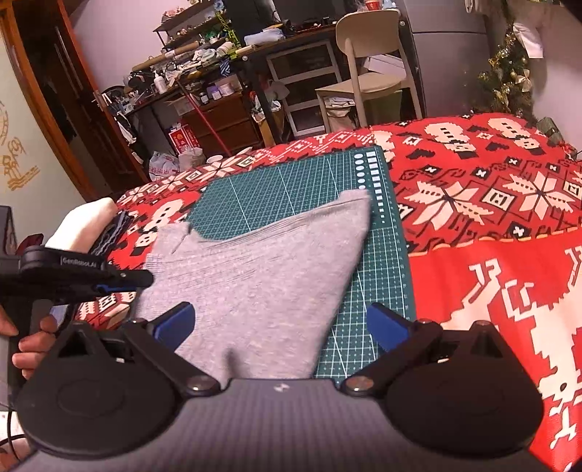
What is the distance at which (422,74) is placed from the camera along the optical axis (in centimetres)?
116.0

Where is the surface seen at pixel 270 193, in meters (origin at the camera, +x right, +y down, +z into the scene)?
(-0.013, -0.064, 0.373)

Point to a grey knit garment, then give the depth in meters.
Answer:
(273, 261), 0.246 meters

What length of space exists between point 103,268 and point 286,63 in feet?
6.213

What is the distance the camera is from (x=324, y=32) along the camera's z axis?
1.184 meters

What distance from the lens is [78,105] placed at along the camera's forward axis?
6.475ft

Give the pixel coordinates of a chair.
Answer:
[371, 72]

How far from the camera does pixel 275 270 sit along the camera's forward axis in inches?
9.35

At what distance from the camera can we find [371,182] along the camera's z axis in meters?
0.312

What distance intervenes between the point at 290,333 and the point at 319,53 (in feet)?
6.265

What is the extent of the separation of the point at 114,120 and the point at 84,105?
2.448 ft

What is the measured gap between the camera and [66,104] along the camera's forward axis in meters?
1.960

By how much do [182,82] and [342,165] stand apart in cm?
174.9

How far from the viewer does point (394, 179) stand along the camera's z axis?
0.996ft

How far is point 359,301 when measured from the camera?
199 mm

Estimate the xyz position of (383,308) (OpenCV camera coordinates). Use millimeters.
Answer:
(48, 32, 115)

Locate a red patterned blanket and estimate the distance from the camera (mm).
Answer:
(491, 181), 238 mm

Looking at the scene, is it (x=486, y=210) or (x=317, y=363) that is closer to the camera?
(x=317, y=363)

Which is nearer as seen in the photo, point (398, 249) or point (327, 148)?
point (398, 249)

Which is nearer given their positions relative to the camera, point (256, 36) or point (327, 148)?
point (327, 148)

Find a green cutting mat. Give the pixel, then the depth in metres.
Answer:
[291,181], 0.379 metres
